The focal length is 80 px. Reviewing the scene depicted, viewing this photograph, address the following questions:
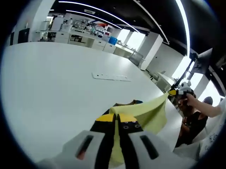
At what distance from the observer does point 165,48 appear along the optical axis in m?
3.836

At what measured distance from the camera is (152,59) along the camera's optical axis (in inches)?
166.78

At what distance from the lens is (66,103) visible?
201 millimetres

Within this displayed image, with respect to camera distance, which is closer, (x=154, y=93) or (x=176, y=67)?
(x=154, y=93)

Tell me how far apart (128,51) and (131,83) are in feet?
8.844

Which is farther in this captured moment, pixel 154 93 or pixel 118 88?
pixel 154 93

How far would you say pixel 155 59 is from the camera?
4.450 metres

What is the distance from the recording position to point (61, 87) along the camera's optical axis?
238 millimetres

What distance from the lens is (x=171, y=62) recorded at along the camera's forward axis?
11.827ft

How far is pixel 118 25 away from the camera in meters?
5.592

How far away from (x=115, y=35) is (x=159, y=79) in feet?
20.650

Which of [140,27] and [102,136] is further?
[140,27]

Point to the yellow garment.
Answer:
[150, 112]

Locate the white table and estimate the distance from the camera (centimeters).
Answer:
(53, 77), 24.2 centimeters

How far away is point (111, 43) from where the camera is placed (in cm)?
230.1

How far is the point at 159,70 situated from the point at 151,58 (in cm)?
103.4

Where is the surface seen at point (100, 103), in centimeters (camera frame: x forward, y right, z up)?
(27.5, -5.9, -7.9)

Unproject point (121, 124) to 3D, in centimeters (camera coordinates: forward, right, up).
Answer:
(8.4, 0.8, -5.3)

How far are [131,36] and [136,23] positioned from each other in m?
1.739
